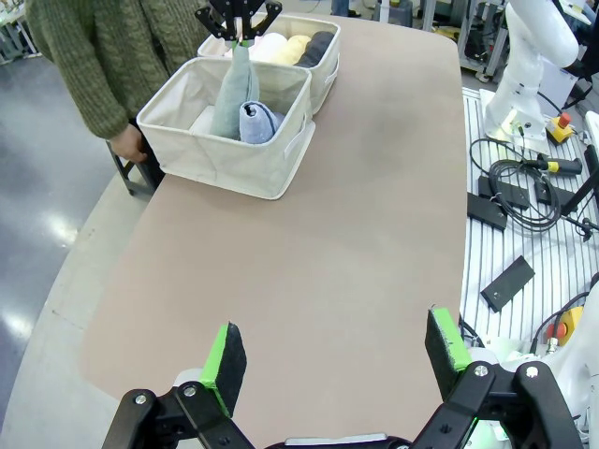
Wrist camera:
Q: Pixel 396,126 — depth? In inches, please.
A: 27.4 in
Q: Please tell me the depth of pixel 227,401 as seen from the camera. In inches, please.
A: 4.3 in
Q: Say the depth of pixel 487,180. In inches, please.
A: 30.6 in
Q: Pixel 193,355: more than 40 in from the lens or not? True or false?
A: False
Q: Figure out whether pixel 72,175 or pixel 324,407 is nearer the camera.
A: Pixel 324,407
